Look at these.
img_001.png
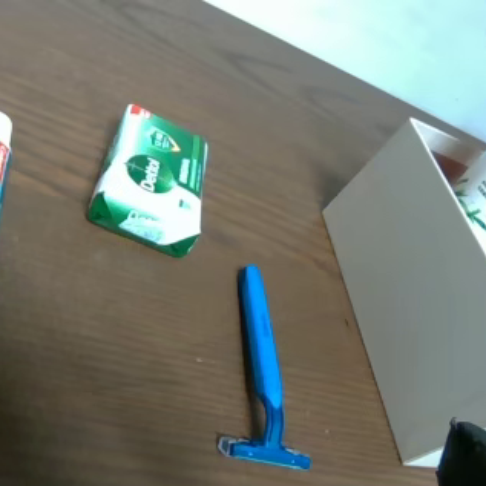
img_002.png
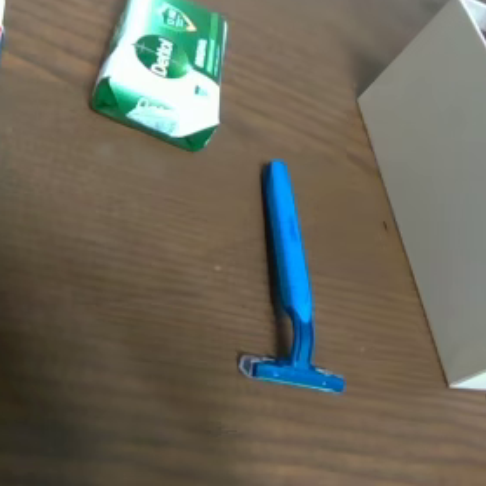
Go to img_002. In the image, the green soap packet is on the left.
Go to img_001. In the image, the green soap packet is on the left.
